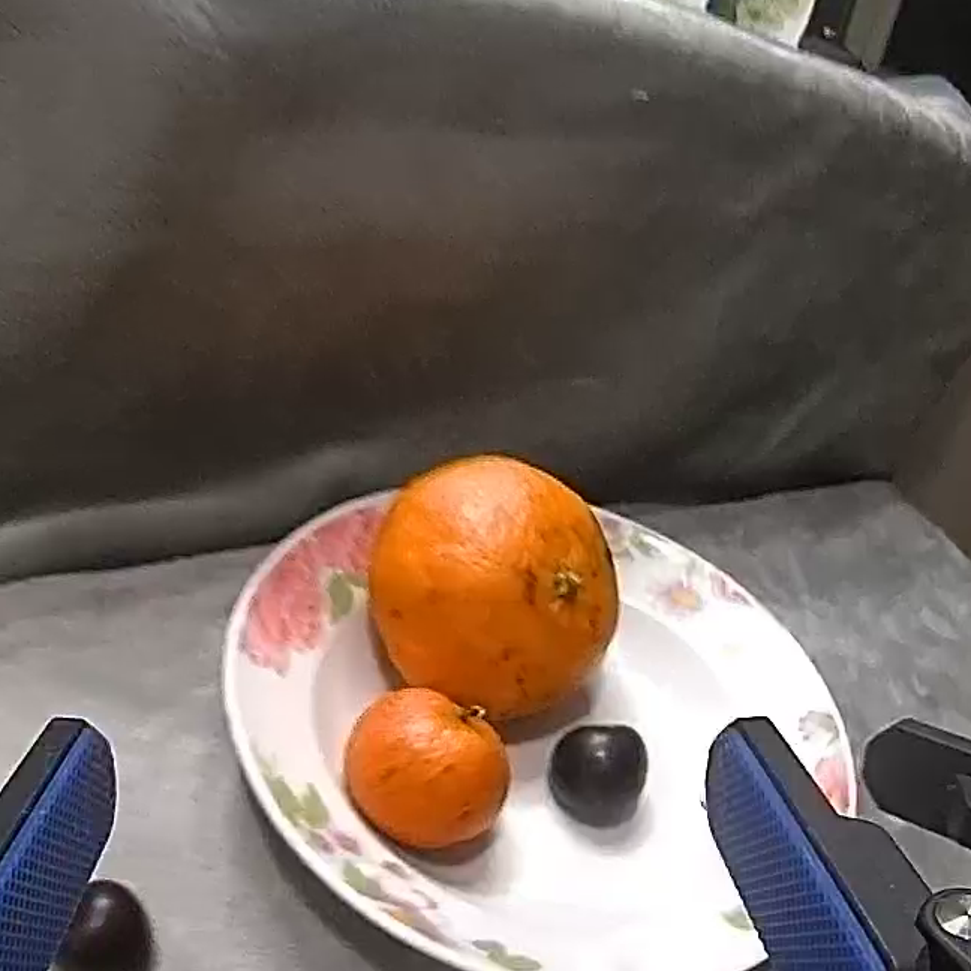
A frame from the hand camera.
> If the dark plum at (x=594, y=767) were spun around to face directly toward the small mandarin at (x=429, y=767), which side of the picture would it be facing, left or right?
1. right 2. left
2. left
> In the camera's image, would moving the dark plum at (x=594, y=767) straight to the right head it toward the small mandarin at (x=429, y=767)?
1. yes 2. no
2. no
